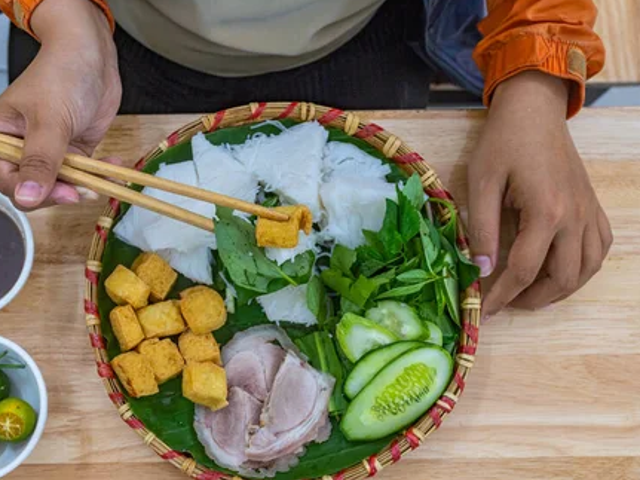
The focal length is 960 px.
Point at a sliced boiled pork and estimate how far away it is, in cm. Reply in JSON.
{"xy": [266, 406], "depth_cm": 63.9}
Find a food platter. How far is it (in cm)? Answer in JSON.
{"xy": [180, 412], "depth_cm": 63.7}
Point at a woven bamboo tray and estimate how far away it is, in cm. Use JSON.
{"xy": [397, 443], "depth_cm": 61.3}
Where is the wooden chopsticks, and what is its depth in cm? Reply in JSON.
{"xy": [74, 167], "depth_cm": 60.3}
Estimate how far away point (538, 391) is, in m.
0.652
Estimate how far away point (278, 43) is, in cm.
74.1
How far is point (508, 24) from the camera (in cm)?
66.8
